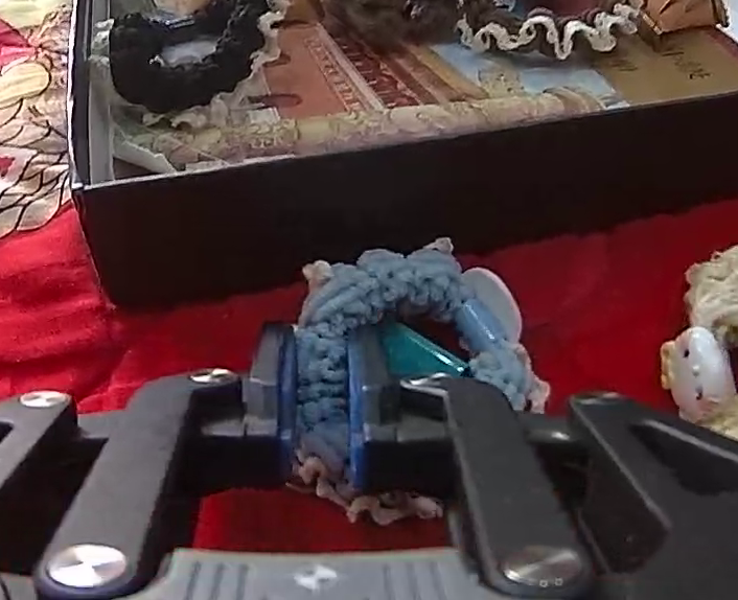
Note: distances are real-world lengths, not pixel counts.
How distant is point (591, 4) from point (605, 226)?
121 millimetres

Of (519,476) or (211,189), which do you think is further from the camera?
(211,189)

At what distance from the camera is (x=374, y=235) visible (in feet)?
0.660

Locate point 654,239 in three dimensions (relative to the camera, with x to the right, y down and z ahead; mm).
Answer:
(87, -16, 225)

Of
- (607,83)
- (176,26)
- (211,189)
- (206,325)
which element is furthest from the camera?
(607,83)

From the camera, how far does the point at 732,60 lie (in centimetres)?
29.3

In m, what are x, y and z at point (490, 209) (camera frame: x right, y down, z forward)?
(0.033, -0.024, 0.207)

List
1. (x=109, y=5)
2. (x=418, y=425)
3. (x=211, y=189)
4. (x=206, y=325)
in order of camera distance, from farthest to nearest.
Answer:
(x=109, y=5), (x=206, y=325), (x=211, y=189), (x=418, y=425)

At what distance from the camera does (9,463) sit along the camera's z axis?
0.261 ft

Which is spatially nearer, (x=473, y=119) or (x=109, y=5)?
(x=473, y=119)

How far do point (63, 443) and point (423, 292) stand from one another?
9.5 centimetres

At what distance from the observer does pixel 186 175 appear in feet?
0.561

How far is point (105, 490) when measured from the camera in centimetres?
7.8

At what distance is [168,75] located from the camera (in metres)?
0.232

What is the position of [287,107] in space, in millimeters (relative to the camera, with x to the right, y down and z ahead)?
(-27, -64, 253)

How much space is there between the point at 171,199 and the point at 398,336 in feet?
0.199

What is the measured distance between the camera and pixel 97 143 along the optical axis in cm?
20.9

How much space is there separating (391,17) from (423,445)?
0.663 feet

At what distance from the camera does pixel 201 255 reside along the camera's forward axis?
0.189m

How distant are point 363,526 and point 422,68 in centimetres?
17.7

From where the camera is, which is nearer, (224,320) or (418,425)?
(418,425)

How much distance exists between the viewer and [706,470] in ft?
0.283

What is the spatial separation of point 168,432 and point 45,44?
0.810ft
